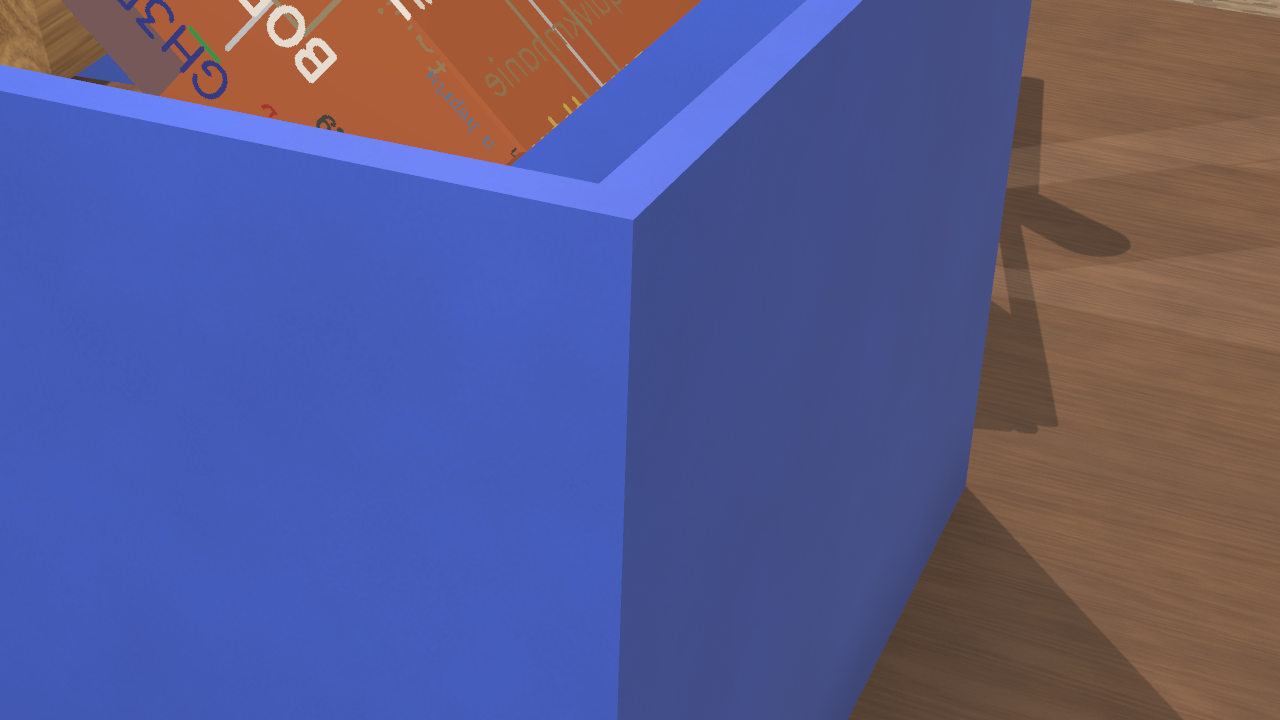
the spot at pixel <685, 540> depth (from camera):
0.33 m
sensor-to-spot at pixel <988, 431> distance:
0.66 m
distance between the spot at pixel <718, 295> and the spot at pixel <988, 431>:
0.35 m
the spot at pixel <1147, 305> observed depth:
0.74 m
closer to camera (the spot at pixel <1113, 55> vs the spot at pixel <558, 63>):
The spot at pixel <558, 63>
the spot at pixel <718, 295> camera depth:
0.32 m
